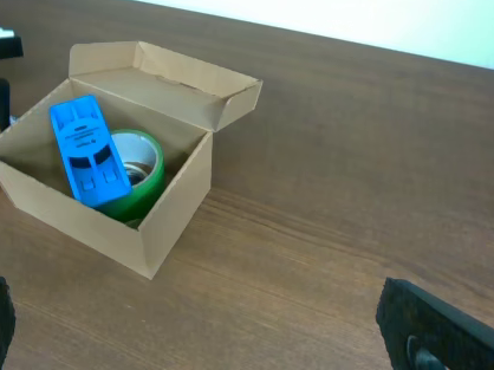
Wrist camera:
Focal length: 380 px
Of right or left, which half of the picture lacks the blue case located at (98, 179)? right
Measuring the green tape roll's sideways offset from the gripper along the camera's left-to-right axis, is it positive or negative? negative
From the camera's perspective, if the gripper moves sideways to knock the green tape roll aside, is the gripper side closest to the green tape roll its right or left? left
